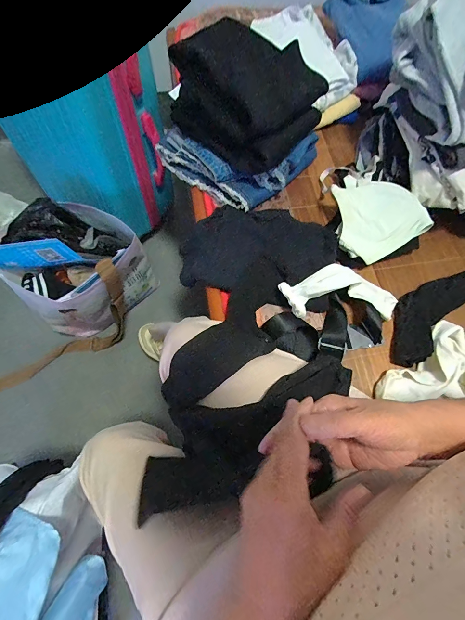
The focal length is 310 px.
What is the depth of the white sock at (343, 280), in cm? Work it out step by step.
Edges: (280, 291), (391, 293)
Real size ≈ 19.3 cm
Size in the image = sqrt((391 - 280)^2 + (293 - 291)^2) = 111 px
Depth = focal length * real size / size in the image = 310 * 19.3 / 111 = 53.9 cm
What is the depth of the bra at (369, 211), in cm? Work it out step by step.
Edges: (331, 168), (379, 261)
Real size ≈ 20.3 cm
Size in the image = sqrt((379 - 331)^2 + (261 - 168)^2) = 105 px
Depth = focal length * real size / size in the image = 310 * 20.3 / 105 = 59.9 cm
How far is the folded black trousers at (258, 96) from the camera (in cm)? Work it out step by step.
Edges: (178, 91), (327, 91)
Real size ≈ 27.0 cm
Size in the image = 327 - 178 = 149 px
Depth = focal length * real size / size in the image = 310 * 27.0 / 149 = 56.2 cm
